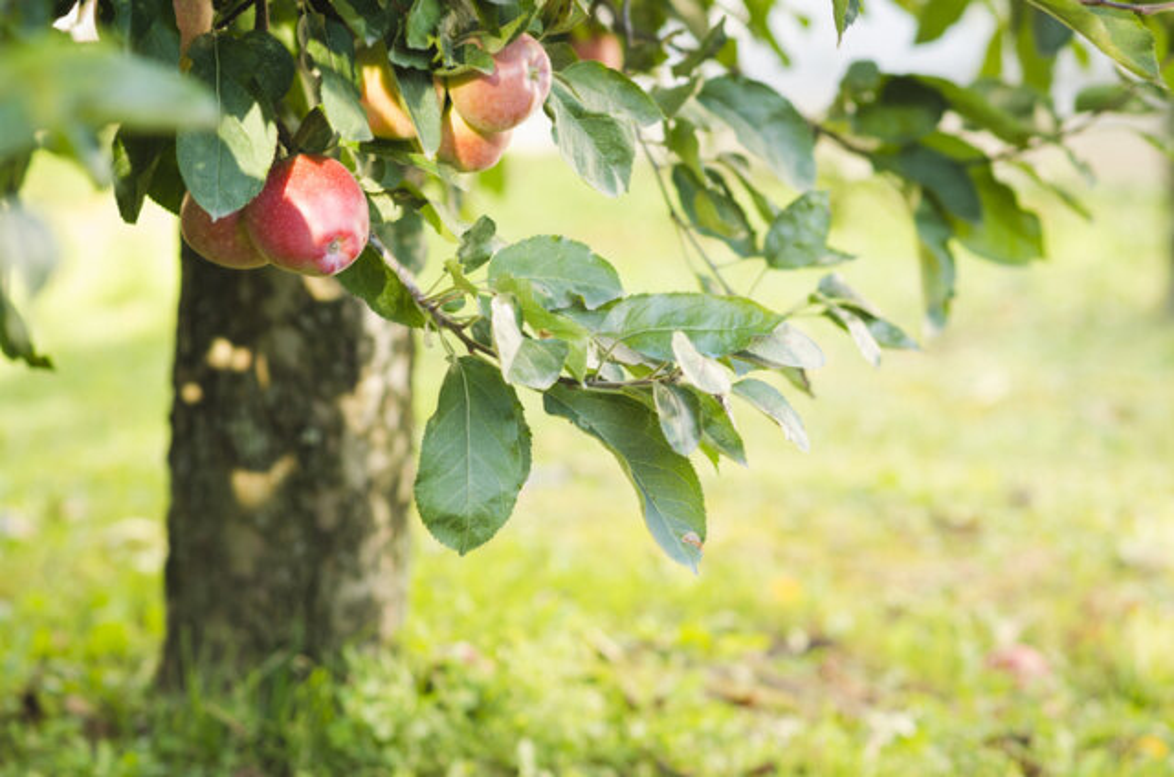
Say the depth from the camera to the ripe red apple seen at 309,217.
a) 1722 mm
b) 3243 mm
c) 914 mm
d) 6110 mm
c)

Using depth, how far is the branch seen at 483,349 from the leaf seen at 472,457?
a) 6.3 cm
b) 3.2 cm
a)

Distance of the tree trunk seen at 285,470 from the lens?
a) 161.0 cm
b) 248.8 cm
a)

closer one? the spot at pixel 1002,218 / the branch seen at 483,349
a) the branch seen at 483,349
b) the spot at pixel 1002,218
a)

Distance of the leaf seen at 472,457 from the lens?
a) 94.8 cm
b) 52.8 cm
a)

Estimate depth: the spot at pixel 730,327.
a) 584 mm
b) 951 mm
b)

